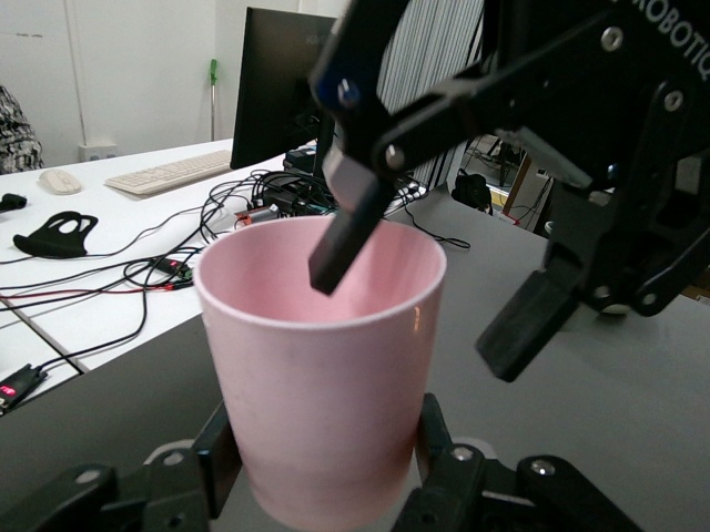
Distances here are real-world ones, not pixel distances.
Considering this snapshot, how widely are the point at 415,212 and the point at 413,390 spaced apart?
1206 millimetres

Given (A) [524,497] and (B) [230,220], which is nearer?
(A) [524,497]

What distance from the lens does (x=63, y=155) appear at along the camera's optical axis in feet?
6.741

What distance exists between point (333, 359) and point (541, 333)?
3.91 inches

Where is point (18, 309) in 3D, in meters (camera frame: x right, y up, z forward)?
(-0.534, -0.061, 0.668)

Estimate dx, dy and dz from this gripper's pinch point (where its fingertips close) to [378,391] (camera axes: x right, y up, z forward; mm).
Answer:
(15, 33, -62)

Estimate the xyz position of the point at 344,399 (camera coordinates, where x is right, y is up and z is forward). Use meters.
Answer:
(-0.003, -0.030, 0.100)

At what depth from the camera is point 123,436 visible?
527 mm

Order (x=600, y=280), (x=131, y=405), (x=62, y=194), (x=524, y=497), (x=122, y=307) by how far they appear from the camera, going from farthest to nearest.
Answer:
(x=62, y=194) → (x=122, y=307) → (x=131, y=405) → (x=600, y=280) → (x=524, y=497)

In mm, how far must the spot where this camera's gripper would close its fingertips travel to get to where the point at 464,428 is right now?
537

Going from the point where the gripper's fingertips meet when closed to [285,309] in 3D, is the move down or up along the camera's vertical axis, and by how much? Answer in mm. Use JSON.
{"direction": "up", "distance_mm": 49}

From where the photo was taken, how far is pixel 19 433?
504 millimetres

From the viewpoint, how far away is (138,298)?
74.6 centimetres

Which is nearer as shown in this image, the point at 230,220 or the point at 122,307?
the point at 122,307

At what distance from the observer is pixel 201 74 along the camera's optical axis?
248.7cm

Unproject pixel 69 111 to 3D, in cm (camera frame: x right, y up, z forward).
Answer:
(-135.8, 74.8, 199.9)

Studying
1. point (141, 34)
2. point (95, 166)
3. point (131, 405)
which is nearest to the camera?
point (131, 405)

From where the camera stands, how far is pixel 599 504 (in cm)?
9.2

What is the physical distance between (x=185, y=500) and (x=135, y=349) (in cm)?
63.4

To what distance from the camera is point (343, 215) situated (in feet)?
0.428

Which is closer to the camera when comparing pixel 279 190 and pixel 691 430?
pixel 691 430

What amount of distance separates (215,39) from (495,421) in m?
2.609

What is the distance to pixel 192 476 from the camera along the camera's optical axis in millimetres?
109

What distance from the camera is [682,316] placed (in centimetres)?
107.9

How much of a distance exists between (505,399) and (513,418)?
0.038 m

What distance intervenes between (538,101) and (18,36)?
2352 millimetres

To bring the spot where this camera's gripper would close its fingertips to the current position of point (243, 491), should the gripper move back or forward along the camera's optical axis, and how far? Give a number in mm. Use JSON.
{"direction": "forward", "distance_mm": 336}
